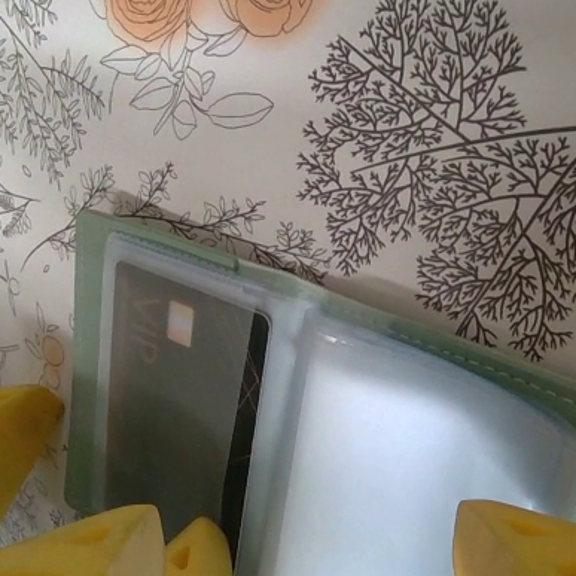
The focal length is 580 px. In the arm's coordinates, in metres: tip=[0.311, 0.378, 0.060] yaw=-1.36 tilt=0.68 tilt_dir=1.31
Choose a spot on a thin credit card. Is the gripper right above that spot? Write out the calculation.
Thin credit card: pixel (186, 352)
Spot straight below the gripper: (406, 455)
Error right in the picture ≈ -0.061 m
Error up in the picture ≈ 0.015 m
Picture right, in the arm's axes = (cos(yaw), sin(yaw)) = (cos(-1.36), sin(-1.36)) = (0.209, -0.978)
Picture up, in the arm's axes = (-sin(yaw), cos(yaw)) = (0.978, 0.209)
Move = error right * picture right + error up * picture up = -0.061 * (0.209, -0.978) + 0.015 * (0.978, 0.209) = (0.002, 0.063) m
Goal = tip + move = (0.311, 0.378) + (0.002, 0.063) = (0.313, 0.441) m
Length of the move = sqrt(0.002^2 + 0.063^2) = 0.063 m
Lined up (within 0.02 m)? 0.063 >= 0.02, so no
